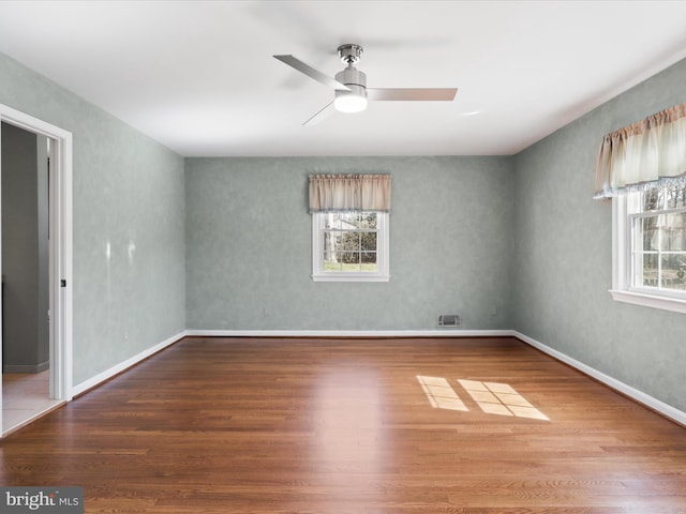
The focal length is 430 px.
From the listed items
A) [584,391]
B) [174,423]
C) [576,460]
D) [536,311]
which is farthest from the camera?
[536,311]

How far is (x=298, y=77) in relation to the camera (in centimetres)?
321

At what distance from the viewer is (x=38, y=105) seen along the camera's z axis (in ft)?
10.3

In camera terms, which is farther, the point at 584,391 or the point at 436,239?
the point at 436,239

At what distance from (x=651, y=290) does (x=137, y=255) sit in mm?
4870

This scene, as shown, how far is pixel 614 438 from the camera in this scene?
273cm

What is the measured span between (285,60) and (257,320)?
425 centimetres

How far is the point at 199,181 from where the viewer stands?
5992 mm

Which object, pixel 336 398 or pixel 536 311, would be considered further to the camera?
pixel 536 311

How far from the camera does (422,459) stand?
8.09 feet

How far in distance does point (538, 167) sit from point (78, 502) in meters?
5.31

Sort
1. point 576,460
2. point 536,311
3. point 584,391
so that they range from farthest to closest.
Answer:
point 536,311 → point 584,391 → point 576,460

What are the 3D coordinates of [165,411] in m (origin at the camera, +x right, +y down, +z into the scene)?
(-1.33, 1.17, 3.22)

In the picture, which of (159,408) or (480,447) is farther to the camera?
(159,408)

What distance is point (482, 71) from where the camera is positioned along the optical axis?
123 inches

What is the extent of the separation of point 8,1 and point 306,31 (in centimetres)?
156

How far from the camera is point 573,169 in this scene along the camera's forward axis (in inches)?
172

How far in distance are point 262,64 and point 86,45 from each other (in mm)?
1100

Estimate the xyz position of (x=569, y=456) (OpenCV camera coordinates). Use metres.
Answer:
(1.33, 1.17, 2.50)

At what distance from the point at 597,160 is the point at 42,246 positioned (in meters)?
5.33

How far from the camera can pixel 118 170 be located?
4.27 meters

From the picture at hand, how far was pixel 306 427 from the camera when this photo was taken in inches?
115

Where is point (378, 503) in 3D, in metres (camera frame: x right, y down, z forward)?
(0.17, 1.18, 2.05)
